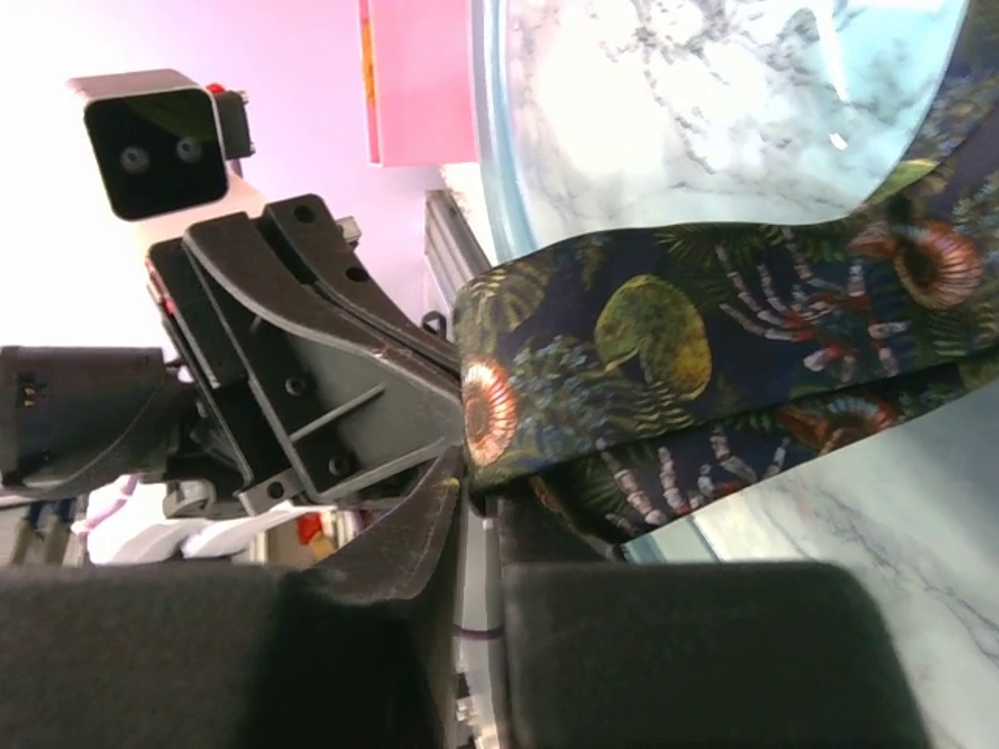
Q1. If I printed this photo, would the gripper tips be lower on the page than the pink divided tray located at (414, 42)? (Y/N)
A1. Y.

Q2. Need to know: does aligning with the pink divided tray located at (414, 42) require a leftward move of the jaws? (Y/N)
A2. Y

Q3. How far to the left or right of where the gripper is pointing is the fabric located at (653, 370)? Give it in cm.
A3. Close to 3.1 centimeters to the right.

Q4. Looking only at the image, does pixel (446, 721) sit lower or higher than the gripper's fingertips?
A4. In the image, pixel (446, 721) appears lower than the gripper's fingertips.

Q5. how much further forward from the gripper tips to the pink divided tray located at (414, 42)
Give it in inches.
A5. About 12.8 inches, forward only.

